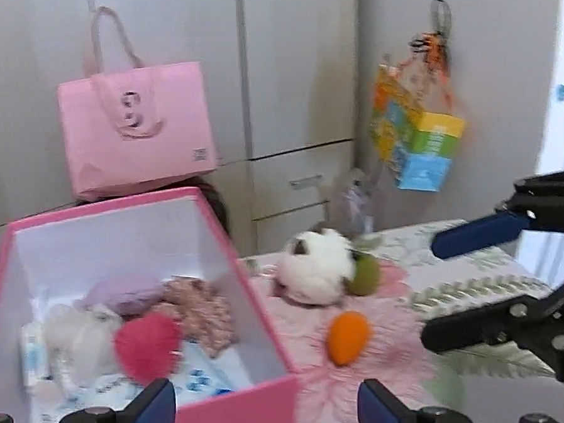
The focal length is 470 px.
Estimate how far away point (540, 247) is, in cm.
86.9
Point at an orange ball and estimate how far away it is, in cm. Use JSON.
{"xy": [348, 337], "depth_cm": 40.8}
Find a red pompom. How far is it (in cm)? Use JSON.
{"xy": [146, 345], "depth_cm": 36.6}
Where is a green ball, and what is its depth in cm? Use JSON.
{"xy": [364, 274], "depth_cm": 48.6}
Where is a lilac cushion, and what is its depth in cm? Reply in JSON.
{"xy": [124, 293], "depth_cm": 40.9}
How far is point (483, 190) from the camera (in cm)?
90.3
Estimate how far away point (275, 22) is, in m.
1.047
